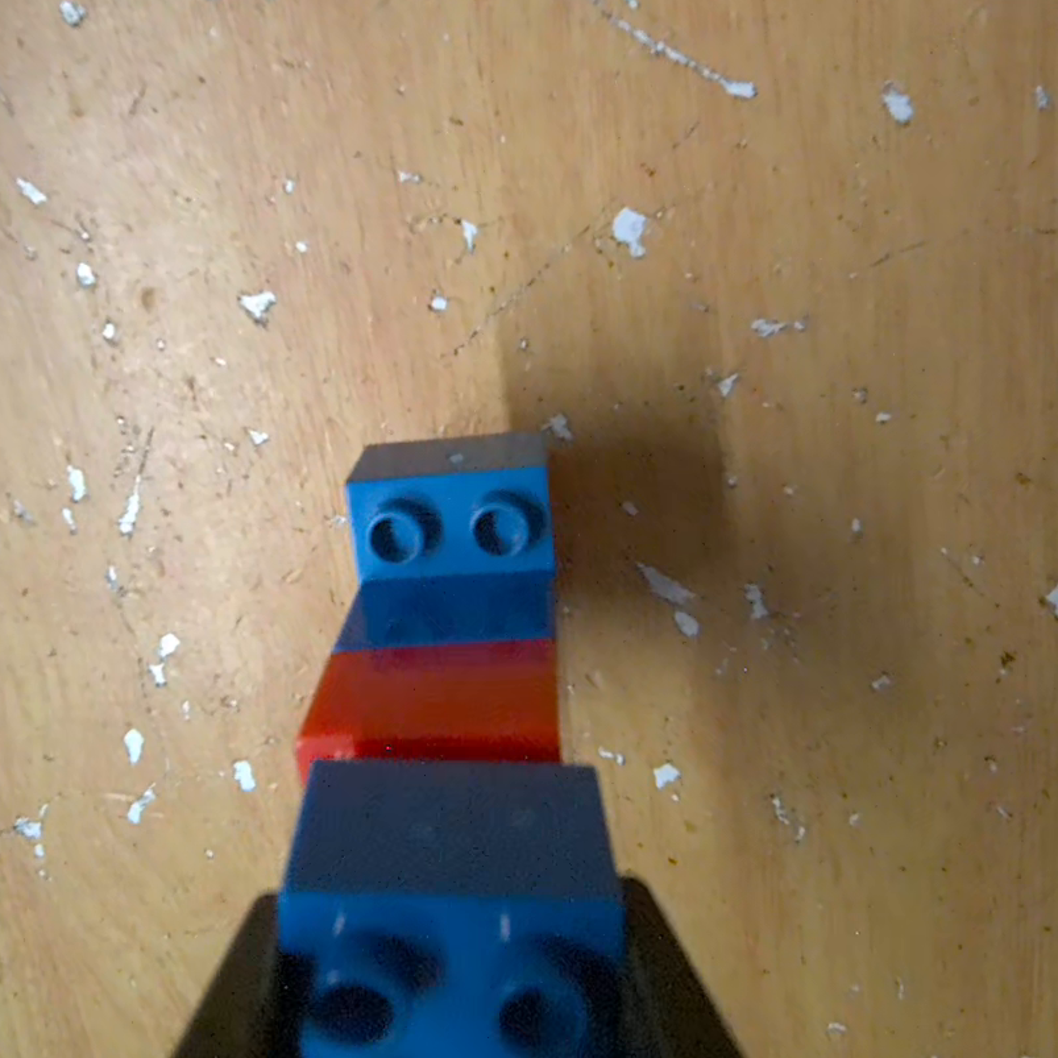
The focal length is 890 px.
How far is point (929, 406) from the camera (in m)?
0.18
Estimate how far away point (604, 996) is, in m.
0.08
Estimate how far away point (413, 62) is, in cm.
17.2
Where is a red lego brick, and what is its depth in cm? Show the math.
Location: (444, 705)
Edges: (307, 715), (557, 699)
Size in pixels = √((557 − 307)² + (715 − 699)²) = 251 px
Real size ≈ 3.1 cm
Distance = focal length × real size ÷ size in pixels = 890 × 3.1 ÷ 251 = 11.0 cm
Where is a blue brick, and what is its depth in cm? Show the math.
Location: (452, 903)
Edges: (307, 994), (614, 994)
Size in pixels = 614 − 307 = 307 px
Real size ≈ 2.7 cm
Distance = focal length × real size ÷ size in pixels = 890 × 2.7 ÷ 307 = 7.8 cm
